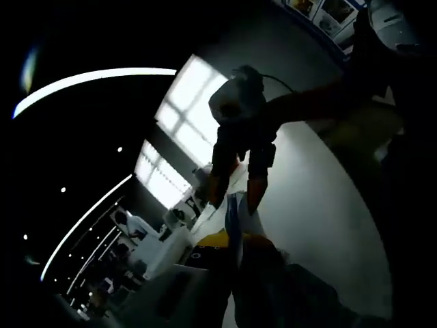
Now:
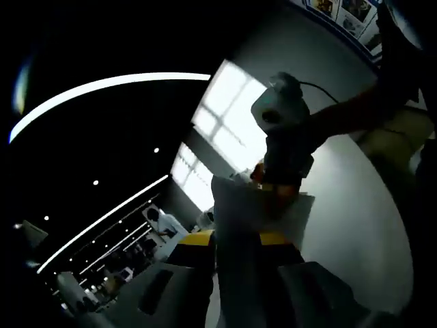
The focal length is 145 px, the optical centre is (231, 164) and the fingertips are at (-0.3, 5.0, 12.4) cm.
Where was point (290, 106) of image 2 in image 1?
[249, 98]
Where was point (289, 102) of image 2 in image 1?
[249, 94]
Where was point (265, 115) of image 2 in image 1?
[223, 108]
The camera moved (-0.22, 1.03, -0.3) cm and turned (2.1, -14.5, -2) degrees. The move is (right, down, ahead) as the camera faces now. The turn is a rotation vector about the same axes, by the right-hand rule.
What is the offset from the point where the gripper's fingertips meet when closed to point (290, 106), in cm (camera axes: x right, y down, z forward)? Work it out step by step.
In image 1: (249, 98)
Lens distortion: too large to triangulate
Depth ≈ 16.7 cm
Right of the camera ≈ 7.7 cm
Down from the camera ≈ -7.6 cm
From the fingertips = (right, down, depth) - fingertips = (7.7, -7.6, 16.7) - (-0.3, 5.0, 12.4) = (8.0, -12.6, 4.3) cm
Would closing now pinch that exact spot? no
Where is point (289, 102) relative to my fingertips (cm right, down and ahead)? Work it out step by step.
In image 1: (249, 94)
Lens distortion: too large to triangulate
Depth ≈ 16.6 cm
Right of the camera ≈ 7.6 cm
Down from the camera ≈ -8.2 cm
From the fingertips = (right, down, depth) - fingertips = (7.6, -8.2, 16.6) - (-0.3, 5.0, 12.4) = (7.9, -13.2, 4.2) cm
Would closing now pinch that exact spot? no
